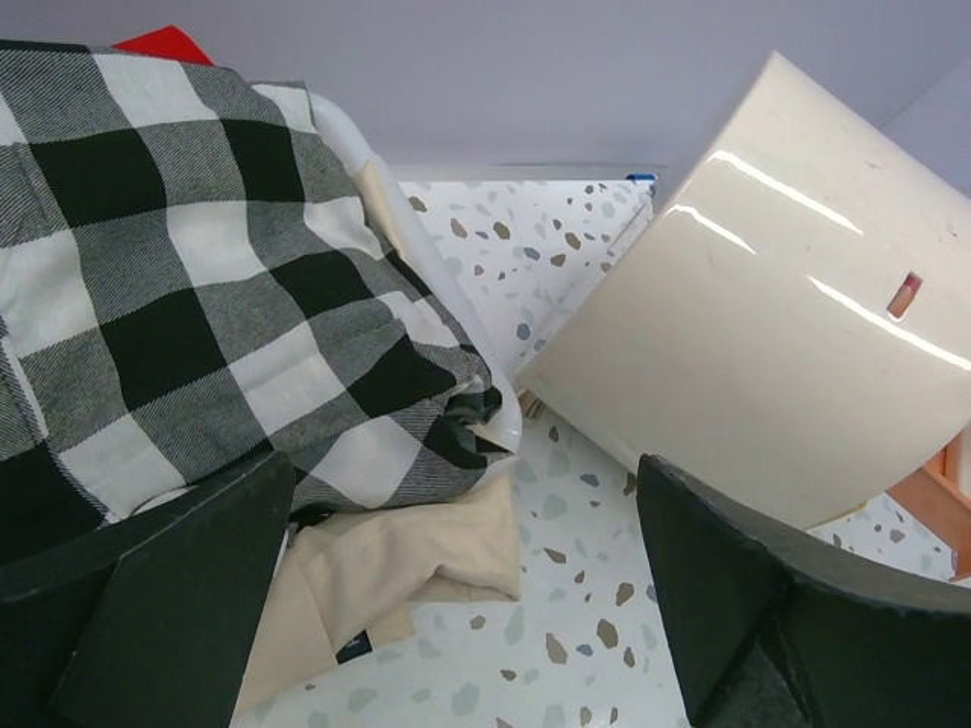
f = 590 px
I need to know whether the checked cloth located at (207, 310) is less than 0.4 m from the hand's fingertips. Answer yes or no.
yes
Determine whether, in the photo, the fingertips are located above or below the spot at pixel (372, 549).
above
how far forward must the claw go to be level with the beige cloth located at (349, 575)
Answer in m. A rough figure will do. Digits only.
0.01
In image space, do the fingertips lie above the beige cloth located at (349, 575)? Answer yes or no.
yes
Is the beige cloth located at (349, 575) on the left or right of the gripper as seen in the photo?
left
